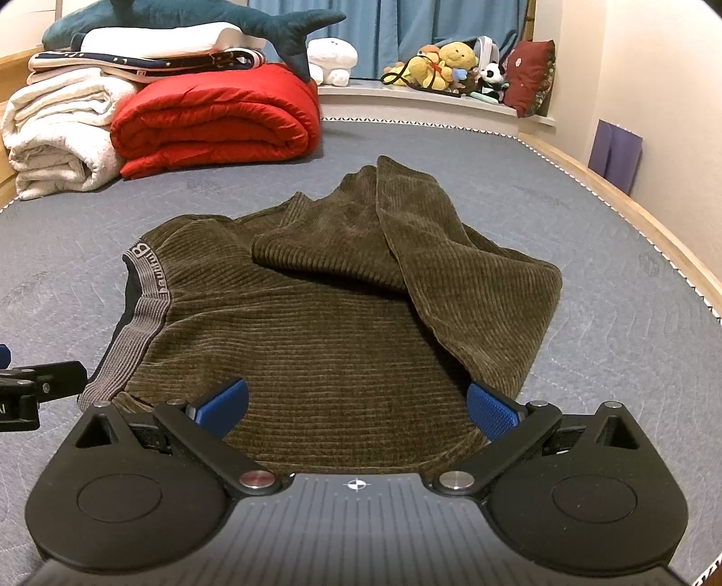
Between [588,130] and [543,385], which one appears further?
[588,130]

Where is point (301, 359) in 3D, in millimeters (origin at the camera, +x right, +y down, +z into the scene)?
(-53, 52, 310)

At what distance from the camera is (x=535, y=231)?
0.554 m

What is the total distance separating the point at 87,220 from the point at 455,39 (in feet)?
6.047

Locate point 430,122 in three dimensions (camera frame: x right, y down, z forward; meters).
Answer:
(0.288, -0.718, 1.193)

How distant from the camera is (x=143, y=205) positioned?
0.600m

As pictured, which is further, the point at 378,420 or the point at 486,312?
the point at 486,312

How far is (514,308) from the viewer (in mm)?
351

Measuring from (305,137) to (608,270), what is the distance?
0.707 m

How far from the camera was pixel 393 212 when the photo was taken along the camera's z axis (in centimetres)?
48.2

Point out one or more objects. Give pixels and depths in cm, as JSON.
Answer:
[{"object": "wooden bed rail", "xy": [632, 211], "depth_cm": 63.3}]

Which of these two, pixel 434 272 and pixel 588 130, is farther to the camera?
pixel 588 130

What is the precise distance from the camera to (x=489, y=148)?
1016 mm

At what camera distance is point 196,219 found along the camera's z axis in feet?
1.496

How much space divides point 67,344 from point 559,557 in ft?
1.568

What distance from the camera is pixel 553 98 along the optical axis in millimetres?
1070

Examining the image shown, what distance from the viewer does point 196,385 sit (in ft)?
0.884

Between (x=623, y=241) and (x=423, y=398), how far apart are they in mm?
636
